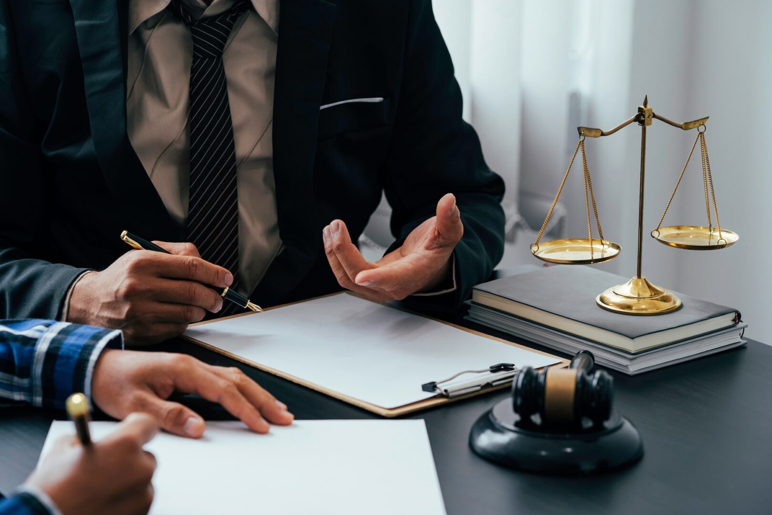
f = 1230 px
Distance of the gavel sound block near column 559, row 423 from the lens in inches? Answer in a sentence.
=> The gavel sound block near column 559, row 423 lies at roughly 33.7 inches from the camera.
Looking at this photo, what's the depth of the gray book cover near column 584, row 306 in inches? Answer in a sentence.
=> The gray book cover near column 584, row 306 appears at a camera distance of 42.8 inches.
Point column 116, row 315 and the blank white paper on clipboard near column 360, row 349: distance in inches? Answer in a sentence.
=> As the crow flies, point column 116, row 315 to the blank white paper on clipboard near column 360, row 349 is 8.4 inches.
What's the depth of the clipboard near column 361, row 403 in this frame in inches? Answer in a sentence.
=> Along the camera's viewing axis, the clipboard near column 361, row 403 is 37.1 inches out.
